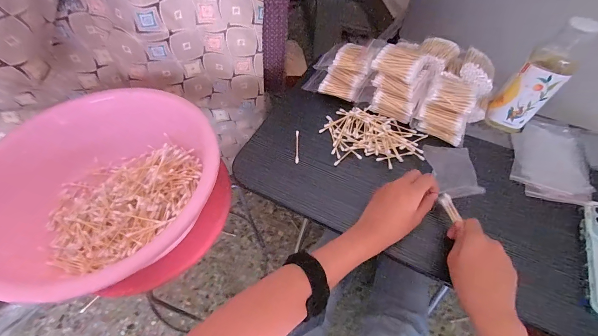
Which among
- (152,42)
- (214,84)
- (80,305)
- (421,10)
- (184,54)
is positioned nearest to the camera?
(152,42)

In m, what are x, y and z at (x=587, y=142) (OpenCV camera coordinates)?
(0.524, -0.047, 0.501)

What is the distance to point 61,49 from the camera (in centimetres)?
50.9

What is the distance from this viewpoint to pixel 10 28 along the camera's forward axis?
40.3 centimetres

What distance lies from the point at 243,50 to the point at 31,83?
37.0 centimetres

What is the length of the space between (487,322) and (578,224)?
0.240 meters

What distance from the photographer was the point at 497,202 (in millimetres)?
434

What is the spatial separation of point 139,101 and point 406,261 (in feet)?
1.714

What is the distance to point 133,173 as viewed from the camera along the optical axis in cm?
48.0

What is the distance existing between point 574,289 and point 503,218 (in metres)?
0.111

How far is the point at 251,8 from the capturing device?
502mm

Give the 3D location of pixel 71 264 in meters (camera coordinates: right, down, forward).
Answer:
(-0.331, 0.140, 0.403)

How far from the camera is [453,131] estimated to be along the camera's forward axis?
0.452 metres

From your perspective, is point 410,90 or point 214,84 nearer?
point 410,90

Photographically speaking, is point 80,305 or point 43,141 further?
point 80,305

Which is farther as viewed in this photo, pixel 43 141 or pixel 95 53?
pixel 95 53

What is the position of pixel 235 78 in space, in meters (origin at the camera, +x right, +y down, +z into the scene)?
(-0.140, -0.197, 0.609)

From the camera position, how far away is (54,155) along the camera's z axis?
0.467m

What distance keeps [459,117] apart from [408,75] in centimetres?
10.7

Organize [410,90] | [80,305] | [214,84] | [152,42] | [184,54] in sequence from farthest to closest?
[80,305], [214,84], [184,54], [152,42], [410,90]

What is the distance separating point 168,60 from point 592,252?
28.59 inches

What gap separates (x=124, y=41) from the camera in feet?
1.603

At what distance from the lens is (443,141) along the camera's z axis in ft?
1.543
